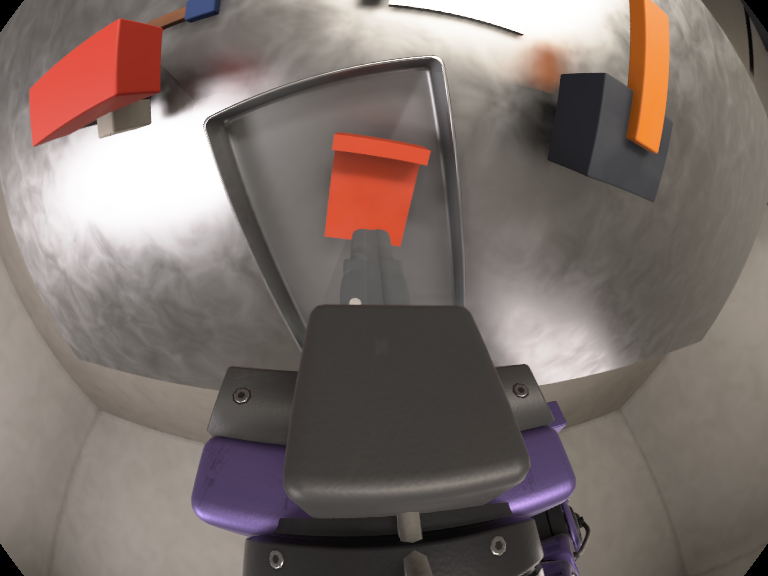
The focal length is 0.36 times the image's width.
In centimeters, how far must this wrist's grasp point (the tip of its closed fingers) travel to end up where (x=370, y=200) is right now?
4.7

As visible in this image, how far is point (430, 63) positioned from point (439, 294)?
0.732 ft

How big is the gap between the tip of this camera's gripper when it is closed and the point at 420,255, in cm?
11.0

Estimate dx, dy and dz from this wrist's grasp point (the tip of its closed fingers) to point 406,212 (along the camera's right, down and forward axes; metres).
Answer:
(0.025, -0.029, 0.037)

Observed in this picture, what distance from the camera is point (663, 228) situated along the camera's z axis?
260mm

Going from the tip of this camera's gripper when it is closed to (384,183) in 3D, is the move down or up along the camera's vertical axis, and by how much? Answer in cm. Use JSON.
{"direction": "up", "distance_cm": 4.7}

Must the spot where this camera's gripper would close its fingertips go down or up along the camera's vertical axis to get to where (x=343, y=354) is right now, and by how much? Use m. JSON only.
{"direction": "down", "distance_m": 0.038}

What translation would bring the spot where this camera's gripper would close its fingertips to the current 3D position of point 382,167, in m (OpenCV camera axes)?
(0.007, -0.057, 0.016)

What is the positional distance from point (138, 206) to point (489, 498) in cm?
35.0

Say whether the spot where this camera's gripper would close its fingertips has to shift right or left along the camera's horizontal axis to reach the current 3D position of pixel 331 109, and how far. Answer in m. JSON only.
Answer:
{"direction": "left", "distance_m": 0.033}

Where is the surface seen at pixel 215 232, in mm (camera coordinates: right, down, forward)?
(-167, -55, 237)

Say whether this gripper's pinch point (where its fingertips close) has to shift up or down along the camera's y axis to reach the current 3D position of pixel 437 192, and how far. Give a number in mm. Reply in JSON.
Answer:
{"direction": "up", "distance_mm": 56}

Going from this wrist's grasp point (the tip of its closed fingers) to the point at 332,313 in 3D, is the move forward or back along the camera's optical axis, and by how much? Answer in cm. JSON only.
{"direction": "back", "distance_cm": 11.8}

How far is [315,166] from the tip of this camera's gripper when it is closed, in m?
0.098

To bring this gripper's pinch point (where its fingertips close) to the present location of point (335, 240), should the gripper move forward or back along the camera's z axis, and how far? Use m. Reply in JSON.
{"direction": "forward", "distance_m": 0.085}

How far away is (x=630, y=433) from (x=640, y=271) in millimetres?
4631

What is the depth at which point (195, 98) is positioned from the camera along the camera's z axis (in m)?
0.161

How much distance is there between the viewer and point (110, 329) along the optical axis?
30.1cm

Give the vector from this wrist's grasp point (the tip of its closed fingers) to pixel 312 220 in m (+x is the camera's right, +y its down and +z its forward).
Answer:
(-0.056, -0.033, 0.072)

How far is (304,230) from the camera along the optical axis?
24.3cm
